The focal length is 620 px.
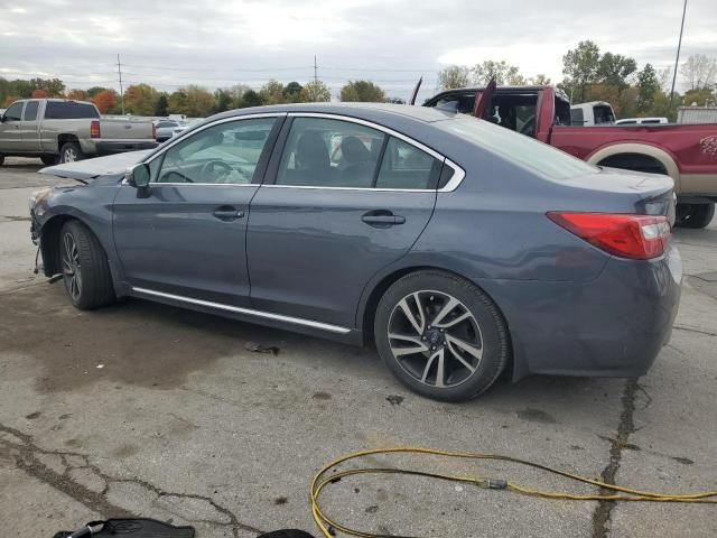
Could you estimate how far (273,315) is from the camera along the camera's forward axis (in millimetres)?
3912

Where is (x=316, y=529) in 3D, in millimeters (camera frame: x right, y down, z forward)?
(-164, 1016, 2424)

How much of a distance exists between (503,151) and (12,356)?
133 inches

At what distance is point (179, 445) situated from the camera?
3.02 m

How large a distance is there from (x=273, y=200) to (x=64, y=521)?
6.66ft

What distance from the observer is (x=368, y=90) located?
54.3 m

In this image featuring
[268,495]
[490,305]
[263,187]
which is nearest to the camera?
[268,495]

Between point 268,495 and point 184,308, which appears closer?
point 268,495

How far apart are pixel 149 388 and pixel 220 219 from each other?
1.12m

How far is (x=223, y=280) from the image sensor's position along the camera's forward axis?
4055 mm

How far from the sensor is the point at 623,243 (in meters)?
2.88

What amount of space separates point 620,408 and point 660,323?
668mm

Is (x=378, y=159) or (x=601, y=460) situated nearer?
(x=601, y=460)

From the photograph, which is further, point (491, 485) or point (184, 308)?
point (184, 308)

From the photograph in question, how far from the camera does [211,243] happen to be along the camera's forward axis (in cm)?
403

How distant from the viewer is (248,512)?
252 centimetres

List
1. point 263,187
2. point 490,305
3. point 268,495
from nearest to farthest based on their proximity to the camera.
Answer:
point 268,495 → point 490,305 → point 263,187

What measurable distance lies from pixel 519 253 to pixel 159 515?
1.98 meters

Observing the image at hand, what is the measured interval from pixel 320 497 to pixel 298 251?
1.51 meters

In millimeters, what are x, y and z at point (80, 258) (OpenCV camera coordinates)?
(-2133, -82, 4762)

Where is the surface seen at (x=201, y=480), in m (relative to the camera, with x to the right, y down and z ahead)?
(-0.69, 0.93, 2.73)

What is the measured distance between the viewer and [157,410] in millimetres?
3369

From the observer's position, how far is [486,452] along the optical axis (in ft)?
9.75
